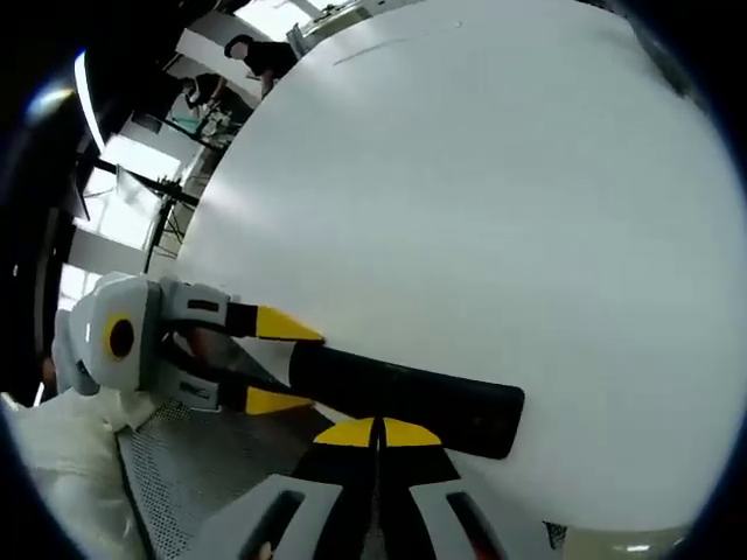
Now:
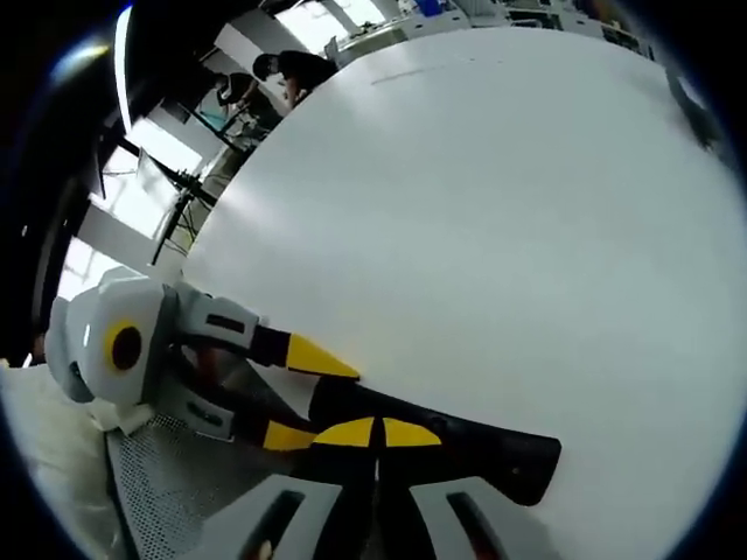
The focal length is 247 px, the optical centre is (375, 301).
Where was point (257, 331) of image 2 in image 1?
[229, 308]
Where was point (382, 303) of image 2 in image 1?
[345, 269]
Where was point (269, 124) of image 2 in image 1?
[241, 118]
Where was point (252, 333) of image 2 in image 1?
[225, 310]
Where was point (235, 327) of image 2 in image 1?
[211, 307]
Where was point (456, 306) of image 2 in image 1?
[412, 261]
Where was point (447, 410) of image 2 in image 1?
[411, 363]
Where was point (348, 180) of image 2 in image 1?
[312, 160]
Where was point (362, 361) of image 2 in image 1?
[332, 325]
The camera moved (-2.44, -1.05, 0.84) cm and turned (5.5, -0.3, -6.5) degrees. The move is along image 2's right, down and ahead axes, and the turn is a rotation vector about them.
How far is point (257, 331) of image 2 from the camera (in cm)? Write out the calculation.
Same point in image 1: (229, 308)
Lens distortion: too large to triangulate
Depth: about 13.6 cm
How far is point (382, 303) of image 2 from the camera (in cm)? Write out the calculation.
Same point in image 1: (345, 269)
Lens distortion: small
Without the rotation = (345, 269) rotated by (-5.5, 0.3, 6.5) degrees = (349, 290)
Parallax in x = 349 - 382 = -33 px
Pixels from centre = 349 - 375 = -26 px
Depth = (focal length * move right - pixels from centre * move ahead) / parallax = (247 * (-2.44) - (-26) * 0.84) / (-33) = (-602.68 - (-21.84)) / (-33) = -580.84 / (-33) = 17.6 cm
